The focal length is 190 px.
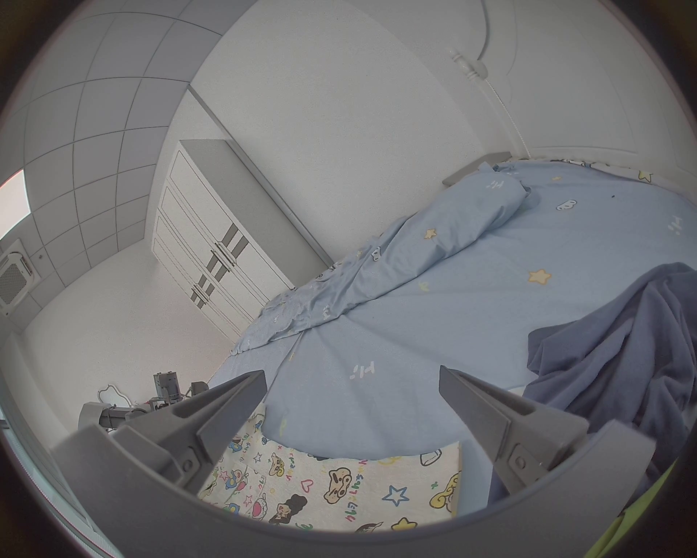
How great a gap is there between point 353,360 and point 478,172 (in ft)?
2.279

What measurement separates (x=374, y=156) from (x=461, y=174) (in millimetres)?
615

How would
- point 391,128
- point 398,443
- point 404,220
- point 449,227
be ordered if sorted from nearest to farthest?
point 398,443 < point 449,227 < point 404,220 < point 391,128

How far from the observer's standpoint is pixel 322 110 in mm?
1084

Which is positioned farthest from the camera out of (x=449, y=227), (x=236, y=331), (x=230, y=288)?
(x=236, y=331)

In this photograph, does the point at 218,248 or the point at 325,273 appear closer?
the point at 325,273

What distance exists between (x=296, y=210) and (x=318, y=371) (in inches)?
58.34

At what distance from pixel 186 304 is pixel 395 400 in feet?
9.101

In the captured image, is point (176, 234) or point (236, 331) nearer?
point (176, 234)

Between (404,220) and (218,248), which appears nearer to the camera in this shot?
(404,220)

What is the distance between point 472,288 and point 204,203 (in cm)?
167.6

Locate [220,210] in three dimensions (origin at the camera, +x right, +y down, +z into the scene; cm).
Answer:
(-92.8, -49.9, 116.0)

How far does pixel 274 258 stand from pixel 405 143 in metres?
1.238

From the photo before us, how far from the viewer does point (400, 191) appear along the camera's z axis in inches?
50.85

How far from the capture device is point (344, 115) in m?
1.081

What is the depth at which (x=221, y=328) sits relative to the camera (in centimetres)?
204.0

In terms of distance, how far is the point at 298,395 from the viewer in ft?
1.186

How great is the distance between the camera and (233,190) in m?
1.225

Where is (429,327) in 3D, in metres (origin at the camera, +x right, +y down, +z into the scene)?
(0.136, 0.080, 0.294)

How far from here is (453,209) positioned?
438mm

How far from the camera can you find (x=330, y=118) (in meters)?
1.111

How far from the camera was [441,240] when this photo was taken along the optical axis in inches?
16.26

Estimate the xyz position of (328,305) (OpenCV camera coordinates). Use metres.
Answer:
(-0.061, 0.081, 0.592)
